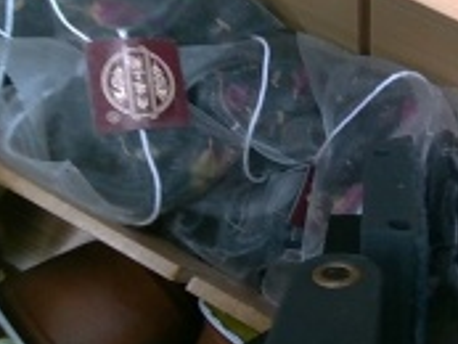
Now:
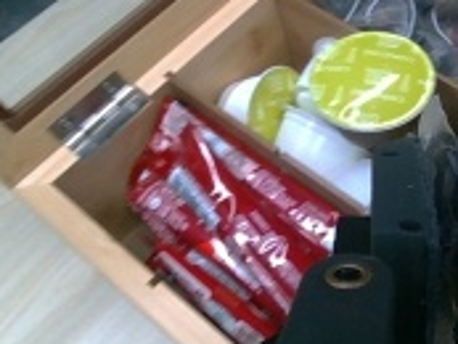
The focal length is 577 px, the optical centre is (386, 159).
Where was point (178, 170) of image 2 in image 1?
out of view
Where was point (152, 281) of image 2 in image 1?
out of view
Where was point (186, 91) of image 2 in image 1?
out of view
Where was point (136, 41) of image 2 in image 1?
out of view
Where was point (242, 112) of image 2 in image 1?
out of view
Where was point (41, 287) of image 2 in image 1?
out of view
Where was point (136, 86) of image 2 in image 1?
out of view
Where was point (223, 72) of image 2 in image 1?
out of view
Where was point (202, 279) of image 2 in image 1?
out of view
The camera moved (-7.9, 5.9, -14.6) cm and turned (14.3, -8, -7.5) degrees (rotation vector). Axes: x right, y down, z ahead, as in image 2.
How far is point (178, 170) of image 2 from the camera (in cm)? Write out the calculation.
In image 1: out of view, so can't triangulate
Depth by eye: about 23.1 cm
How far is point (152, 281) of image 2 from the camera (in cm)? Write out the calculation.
In image 1: out of view, so can't triangulate
Depth by eye: about 21.3 cm
